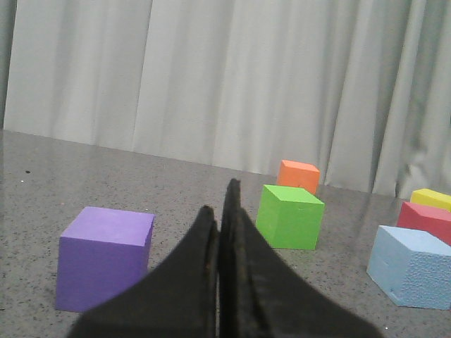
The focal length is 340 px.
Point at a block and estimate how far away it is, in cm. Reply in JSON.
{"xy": [409, 264], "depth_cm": 33.6}
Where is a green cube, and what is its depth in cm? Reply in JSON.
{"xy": [290, 211], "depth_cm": 41.7}
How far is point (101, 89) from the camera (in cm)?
76.4
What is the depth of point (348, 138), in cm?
76.2
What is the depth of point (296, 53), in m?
0.751
